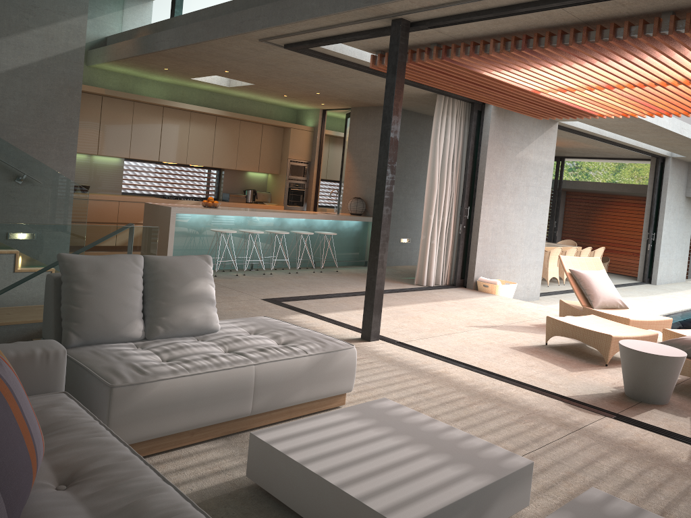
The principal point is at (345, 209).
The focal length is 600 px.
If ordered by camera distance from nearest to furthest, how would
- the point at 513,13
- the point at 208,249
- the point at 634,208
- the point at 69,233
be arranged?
1. the point at 69,233
2. the point at 513,13
3. the point at 208,249
4. the point at 634,208

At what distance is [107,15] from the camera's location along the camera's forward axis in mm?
9833

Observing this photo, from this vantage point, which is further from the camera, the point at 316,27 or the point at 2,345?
the point at 316,27

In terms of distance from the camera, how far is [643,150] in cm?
1423

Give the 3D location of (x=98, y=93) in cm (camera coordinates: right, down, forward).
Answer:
(-385, -180, 928)

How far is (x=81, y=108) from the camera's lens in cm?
930

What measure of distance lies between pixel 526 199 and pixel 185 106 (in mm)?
6089

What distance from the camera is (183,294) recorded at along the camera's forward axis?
3.60m

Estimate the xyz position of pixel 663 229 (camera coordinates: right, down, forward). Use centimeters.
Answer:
(807, 53, 1513)

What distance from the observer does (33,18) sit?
6673 millimetres

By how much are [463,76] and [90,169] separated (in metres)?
6.41

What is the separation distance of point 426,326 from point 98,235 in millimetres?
3706

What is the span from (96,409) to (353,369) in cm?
156

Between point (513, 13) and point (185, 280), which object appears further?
point (513, 13)

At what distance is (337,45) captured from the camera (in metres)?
6.96

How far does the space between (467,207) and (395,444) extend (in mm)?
7041

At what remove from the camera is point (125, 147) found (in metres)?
9.85

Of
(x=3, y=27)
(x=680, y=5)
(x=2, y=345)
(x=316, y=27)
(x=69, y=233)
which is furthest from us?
(x=3, y=27)

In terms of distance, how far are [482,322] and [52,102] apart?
5585 millimetres

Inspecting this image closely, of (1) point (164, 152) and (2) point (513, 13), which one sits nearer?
(2) point (513, 13)

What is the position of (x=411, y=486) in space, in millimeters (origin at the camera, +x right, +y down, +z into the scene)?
(258, 1078, 2314)

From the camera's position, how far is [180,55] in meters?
8.05

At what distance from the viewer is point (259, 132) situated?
11.7m
